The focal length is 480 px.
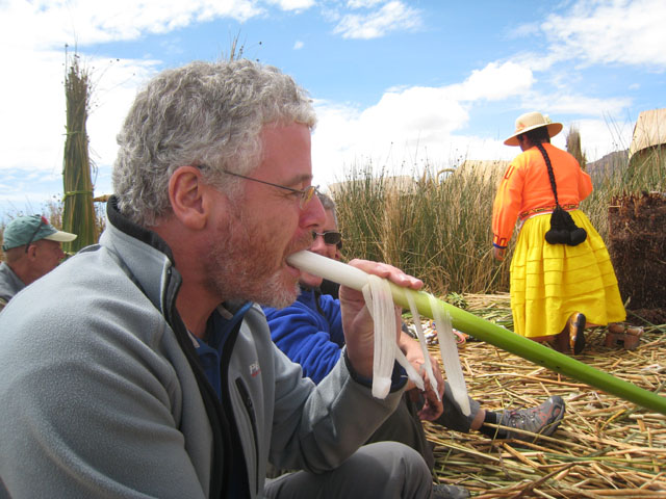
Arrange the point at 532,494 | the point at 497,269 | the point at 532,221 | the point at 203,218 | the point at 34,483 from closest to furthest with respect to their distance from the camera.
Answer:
the point at 34,483, the point at 203,218, the point at 532,494, the point at 532,221, the point at 497,269

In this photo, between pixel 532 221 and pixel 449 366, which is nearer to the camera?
pixel 449 366

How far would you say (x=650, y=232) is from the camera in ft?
15.9

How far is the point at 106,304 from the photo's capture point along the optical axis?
985 millimetres

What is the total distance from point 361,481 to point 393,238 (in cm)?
614

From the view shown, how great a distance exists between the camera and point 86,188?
5.84 meters

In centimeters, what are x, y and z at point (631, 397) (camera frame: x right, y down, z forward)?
(83, 41, 134)

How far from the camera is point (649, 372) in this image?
378 cm

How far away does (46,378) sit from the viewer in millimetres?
833

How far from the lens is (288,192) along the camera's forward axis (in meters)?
1.42

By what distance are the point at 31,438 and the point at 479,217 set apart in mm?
7252

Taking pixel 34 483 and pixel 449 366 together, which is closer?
pixel 34 483

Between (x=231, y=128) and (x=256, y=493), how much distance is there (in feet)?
3.40

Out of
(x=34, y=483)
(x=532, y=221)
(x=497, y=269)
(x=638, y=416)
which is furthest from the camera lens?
(x=497, y=269)

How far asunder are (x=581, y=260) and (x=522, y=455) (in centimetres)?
262

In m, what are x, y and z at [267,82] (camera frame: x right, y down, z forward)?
(-0.19, -0.49, 1.41)

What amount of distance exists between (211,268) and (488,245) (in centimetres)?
657

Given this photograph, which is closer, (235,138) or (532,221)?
(235,138)

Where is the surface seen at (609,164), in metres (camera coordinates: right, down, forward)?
(4.97, -1.53, 8.68)

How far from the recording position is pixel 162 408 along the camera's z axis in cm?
99

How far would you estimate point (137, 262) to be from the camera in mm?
1170

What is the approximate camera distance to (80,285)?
1.02m

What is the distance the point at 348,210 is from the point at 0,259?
7.01 m
